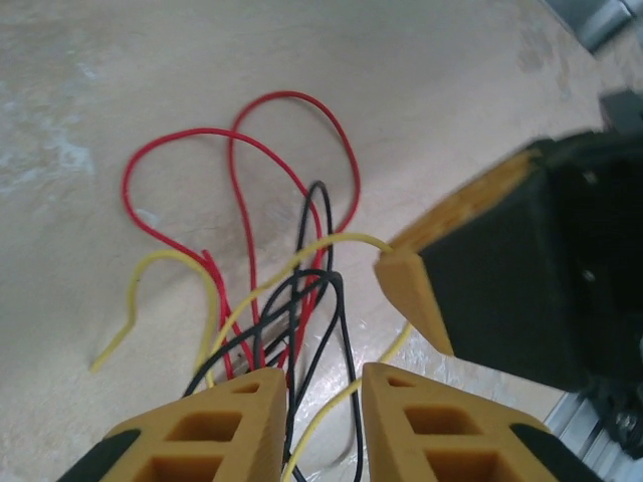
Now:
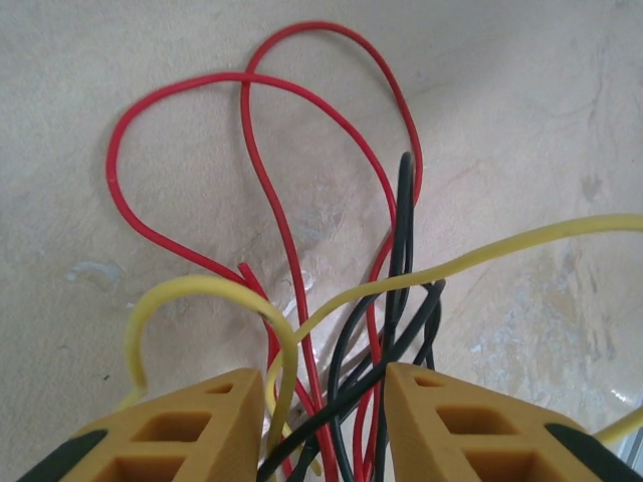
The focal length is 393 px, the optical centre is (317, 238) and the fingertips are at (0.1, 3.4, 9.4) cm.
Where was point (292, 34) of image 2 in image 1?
[271, 99]
